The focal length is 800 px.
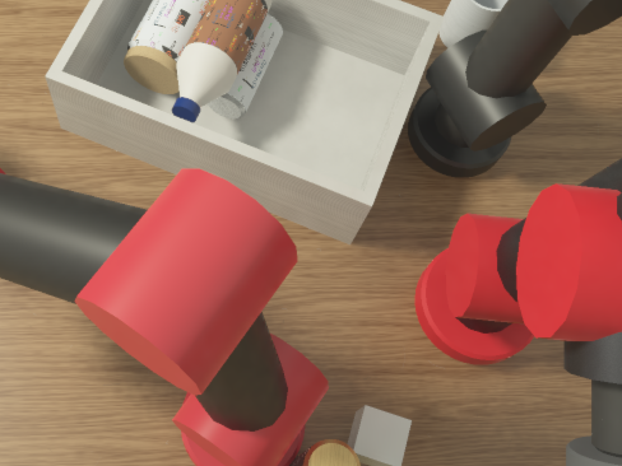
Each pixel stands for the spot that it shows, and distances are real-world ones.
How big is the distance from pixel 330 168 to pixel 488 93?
0.210 m

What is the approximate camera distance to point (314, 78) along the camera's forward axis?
1034 millimetres

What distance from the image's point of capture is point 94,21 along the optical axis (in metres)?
0.896

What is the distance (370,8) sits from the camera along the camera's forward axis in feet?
3.147

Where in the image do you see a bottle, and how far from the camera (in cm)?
(221, 42), 89.3 cm

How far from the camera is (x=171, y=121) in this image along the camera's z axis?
854 mm

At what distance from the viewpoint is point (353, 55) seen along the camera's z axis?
1.052 m

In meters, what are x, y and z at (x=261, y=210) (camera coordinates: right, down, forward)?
(-0.030, -0.014, 0.493)

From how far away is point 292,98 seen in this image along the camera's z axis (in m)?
1.019

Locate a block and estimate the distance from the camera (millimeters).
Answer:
(379,438), 838 millimeters

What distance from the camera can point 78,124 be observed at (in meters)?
0.933

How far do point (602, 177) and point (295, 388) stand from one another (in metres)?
0.302

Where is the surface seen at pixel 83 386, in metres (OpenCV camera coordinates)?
(-0.248, 0.168, 0.859)

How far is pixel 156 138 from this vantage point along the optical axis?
0.891 meters
